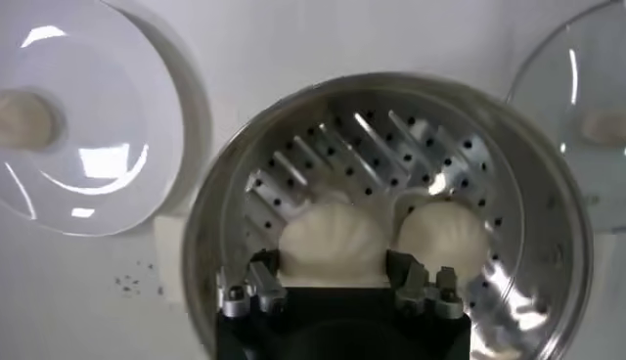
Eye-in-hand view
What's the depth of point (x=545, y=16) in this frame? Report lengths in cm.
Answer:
38.1 cm
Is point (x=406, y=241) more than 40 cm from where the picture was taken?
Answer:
no
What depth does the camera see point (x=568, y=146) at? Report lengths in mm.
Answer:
411 mm
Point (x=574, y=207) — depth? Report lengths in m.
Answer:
0.214 m
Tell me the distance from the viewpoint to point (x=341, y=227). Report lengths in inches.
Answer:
8.8 in
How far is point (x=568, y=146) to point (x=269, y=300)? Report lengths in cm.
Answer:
45.1 cm
